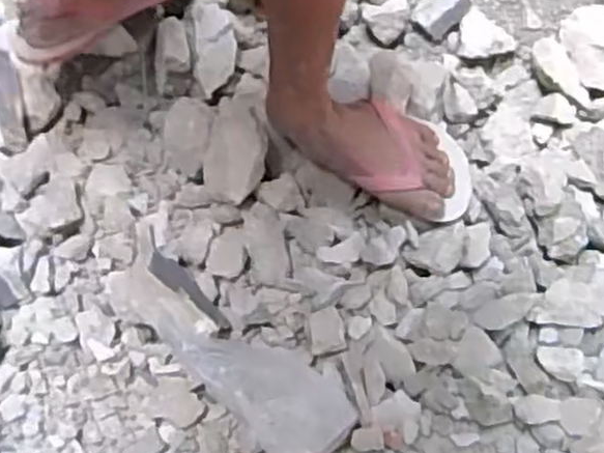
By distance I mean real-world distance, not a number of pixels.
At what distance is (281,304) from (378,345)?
12.0 cm

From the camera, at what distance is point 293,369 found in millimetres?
882

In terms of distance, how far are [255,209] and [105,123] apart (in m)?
0.230

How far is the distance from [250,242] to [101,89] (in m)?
0.289

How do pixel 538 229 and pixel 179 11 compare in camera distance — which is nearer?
pixel 538 229

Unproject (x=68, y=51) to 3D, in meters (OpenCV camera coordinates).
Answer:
(-0.264, -0.200, 0.943)

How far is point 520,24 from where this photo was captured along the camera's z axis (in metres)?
0.978

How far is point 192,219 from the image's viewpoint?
1.004 metres

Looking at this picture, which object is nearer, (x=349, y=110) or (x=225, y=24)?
(x=349, y=110)

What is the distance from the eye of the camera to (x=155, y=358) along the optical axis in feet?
3.020

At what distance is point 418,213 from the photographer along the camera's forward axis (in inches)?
34.14

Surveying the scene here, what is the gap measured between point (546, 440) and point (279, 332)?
317 mm

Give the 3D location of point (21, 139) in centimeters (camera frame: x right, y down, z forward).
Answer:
(-34.4, -10.7, 101.9)

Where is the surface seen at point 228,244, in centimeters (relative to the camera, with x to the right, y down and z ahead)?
(-8.5, 2.1, 93.6)

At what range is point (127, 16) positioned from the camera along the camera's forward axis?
963 mm

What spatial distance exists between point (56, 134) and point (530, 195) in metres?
0.583

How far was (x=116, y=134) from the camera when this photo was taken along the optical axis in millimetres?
1014

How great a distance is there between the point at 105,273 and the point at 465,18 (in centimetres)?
53.7

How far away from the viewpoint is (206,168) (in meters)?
0.954

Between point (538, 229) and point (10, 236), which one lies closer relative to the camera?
point (538, 229)

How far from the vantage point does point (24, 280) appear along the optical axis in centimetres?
96.1
